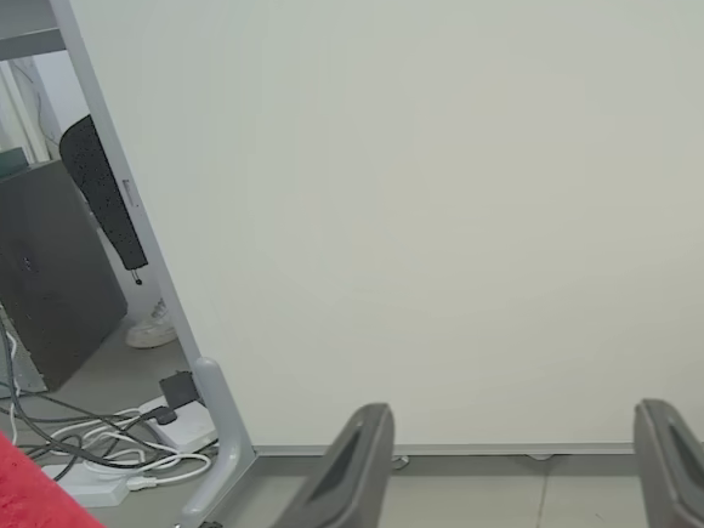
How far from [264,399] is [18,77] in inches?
105.99

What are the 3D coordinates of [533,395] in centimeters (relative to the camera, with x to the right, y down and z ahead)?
(24.1, 17.9, 78.1)

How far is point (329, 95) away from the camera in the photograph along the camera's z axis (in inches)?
27.97

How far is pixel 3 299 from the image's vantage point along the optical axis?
143.2 cm

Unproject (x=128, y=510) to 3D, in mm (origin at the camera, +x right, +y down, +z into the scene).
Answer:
(-345, 389, 1018)

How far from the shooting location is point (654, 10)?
56.2cm

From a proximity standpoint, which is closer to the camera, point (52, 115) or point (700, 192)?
point (700, 192)

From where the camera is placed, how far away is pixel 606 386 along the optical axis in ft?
2.42

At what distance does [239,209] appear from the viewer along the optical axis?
2.649 feet

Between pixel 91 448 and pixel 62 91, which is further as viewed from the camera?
pixel 62 91

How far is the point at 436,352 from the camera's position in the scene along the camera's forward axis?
2.630 feet

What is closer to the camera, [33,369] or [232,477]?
[232,477]

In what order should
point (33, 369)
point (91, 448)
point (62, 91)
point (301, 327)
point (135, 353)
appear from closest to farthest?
1. point (301, 327)
2. point (91, 448)
3. point (33, 369)
4. point (135, 353)
5. point (62, 91)

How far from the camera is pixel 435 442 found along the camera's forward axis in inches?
34.06

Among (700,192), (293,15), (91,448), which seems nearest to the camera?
(700,192)

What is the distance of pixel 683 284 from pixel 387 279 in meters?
0.37

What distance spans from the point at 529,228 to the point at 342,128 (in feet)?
0.79

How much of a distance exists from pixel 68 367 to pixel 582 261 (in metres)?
1.32

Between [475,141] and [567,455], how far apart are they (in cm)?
50.0

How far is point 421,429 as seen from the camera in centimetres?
86.3

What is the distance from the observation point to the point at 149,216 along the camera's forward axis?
853 millimetres

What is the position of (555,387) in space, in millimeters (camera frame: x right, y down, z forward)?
(267, 166, 765)

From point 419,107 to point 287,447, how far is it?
22.00 inches
